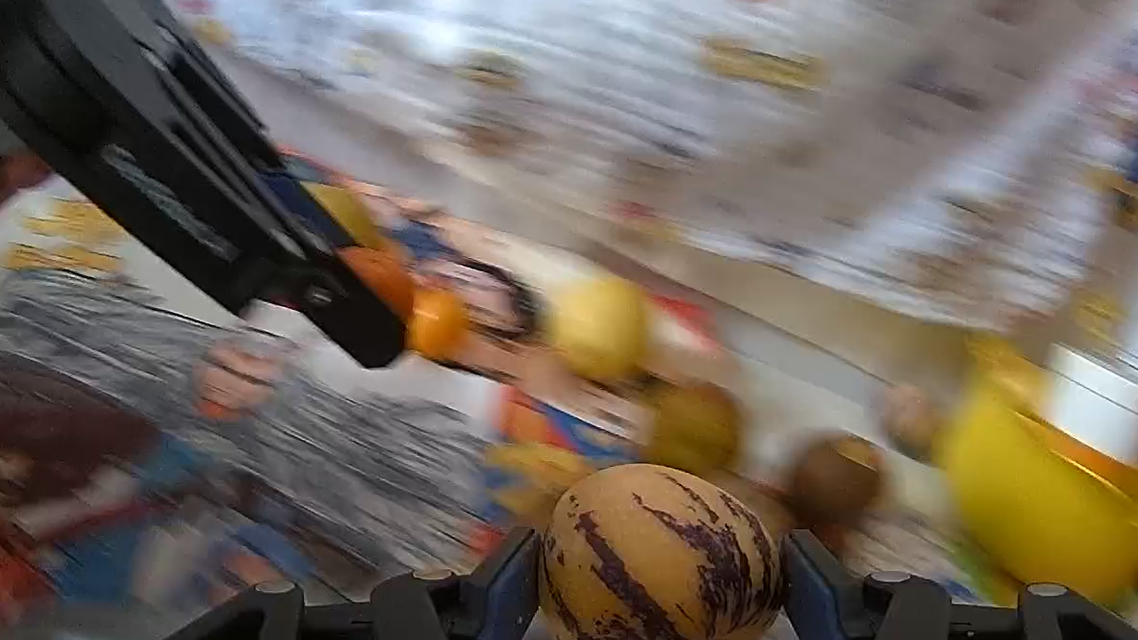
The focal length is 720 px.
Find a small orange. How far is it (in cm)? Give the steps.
Location: (438, 328)
Opposite edges: (430, 359), (447, 290)
Size in the image = √((447 - 430)² + (359 - 290)²) = 71 px
True size ≈ 3.2 cm
Distance = focal length × true size / size in the image = 720 × 3.2 / 71 = 32.5 cm
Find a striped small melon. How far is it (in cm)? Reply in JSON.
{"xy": [662, 576], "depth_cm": 12.1}
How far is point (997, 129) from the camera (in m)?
0.420
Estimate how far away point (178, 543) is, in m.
0.173
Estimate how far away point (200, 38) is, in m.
0.346
